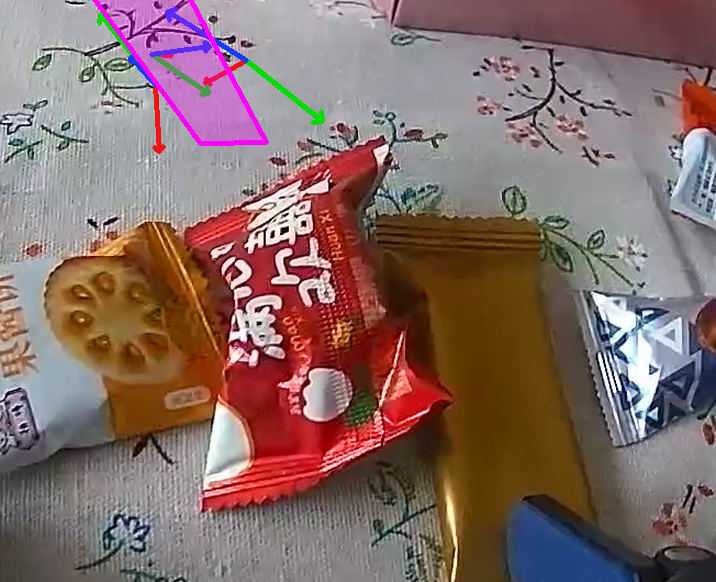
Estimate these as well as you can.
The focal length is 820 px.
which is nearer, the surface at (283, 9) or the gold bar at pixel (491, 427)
the gold bar at pixel (491, 427)
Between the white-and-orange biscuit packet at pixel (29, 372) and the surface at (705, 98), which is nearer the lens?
the white-and-orange biscuit packet at pixel (29, 372)
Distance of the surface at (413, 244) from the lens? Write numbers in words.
nineteen centimetres
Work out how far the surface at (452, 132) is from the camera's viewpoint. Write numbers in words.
twenty-two centimetres
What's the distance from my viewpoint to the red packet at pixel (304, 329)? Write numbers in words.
fifteen centimetres
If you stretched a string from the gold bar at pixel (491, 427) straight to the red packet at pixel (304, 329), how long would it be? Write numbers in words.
five centimetres
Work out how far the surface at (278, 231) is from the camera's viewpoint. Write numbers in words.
sixteen centimetres
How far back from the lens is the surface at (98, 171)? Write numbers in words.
nineteen centimetres
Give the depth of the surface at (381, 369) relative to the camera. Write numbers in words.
fifteen centimetres
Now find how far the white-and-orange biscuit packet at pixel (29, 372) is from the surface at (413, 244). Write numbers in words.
nine centimetres
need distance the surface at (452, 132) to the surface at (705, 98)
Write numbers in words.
eleven centimetres
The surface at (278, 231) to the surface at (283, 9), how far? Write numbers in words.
eleven centimetres
